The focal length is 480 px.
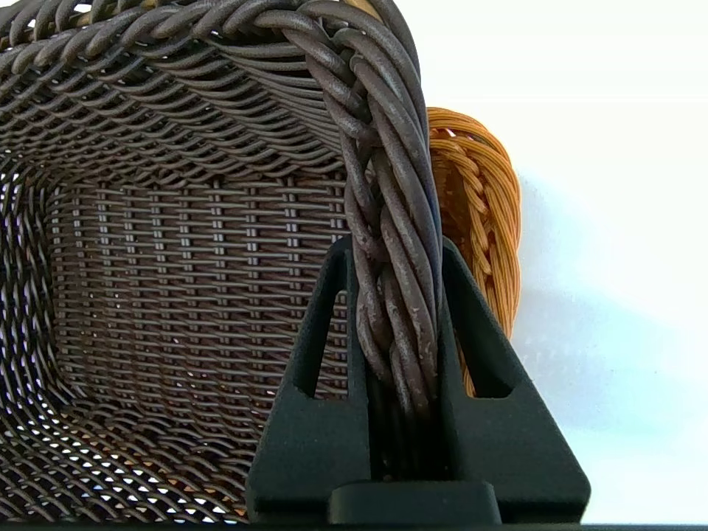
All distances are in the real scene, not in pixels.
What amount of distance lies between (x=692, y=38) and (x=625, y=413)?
0.188 meters

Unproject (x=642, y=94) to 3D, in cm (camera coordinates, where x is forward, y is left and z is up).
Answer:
(23.3, -14.0, 8.3)

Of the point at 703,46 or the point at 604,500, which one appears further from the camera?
the point at 604,500

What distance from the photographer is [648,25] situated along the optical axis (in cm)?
22.7

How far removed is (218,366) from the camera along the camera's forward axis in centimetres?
24.5

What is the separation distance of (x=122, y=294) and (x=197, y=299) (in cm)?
5.1

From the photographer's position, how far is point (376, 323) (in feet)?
0.303

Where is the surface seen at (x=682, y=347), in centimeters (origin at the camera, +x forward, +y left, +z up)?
(24.1, -16.5, -4.1)

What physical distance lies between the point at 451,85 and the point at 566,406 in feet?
0.640

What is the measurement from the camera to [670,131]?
0.230 meters

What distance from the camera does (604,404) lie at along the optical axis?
0.861 feet

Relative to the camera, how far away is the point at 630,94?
235mm

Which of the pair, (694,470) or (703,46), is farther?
(694,470)

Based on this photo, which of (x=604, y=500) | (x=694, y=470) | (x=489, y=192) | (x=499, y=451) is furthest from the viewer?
(x=604, y=500)

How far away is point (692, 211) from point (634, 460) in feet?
0.445

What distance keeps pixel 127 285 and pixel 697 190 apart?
0.293 m

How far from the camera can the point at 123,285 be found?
0.260m

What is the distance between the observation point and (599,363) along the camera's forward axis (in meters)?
0.260

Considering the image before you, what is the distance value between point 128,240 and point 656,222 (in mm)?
272

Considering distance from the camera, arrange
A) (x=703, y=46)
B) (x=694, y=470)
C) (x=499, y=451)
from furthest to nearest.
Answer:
1. (x=694, y=470)
2. (x=703, y=46)
3. (x=499, y=451)

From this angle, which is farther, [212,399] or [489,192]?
[212,399]

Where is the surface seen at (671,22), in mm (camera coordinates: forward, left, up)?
(223, -147, 113)

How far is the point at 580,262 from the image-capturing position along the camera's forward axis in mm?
257
